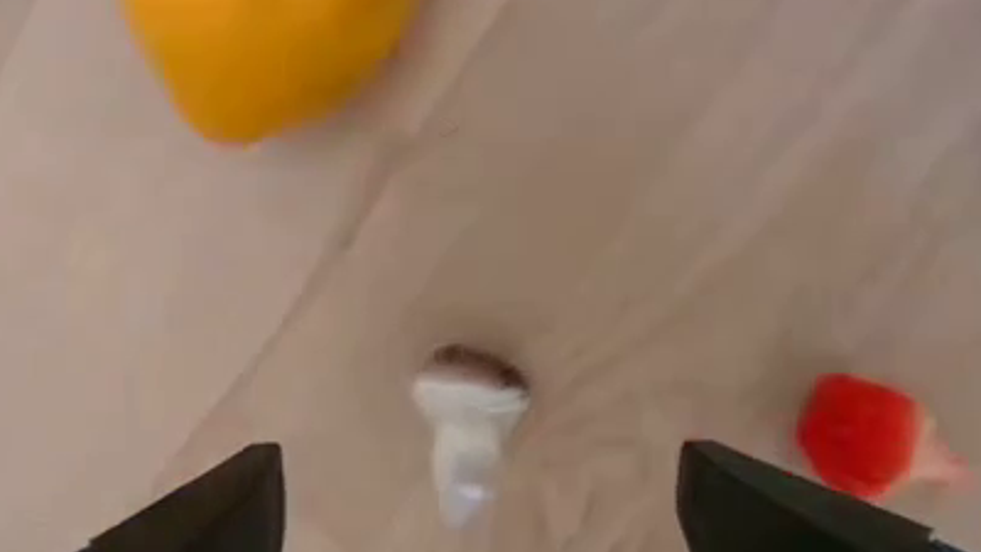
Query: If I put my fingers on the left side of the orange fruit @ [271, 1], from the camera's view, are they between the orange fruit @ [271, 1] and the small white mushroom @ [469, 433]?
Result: no
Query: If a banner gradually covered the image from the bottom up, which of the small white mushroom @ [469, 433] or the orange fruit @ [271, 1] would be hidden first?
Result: the small white mushroom
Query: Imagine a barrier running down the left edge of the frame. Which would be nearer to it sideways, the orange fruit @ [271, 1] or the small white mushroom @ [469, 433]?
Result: the orange fruit
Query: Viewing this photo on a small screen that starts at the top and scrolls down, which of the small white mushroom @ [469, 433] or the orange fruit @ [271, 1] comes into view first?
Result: the orange fruit
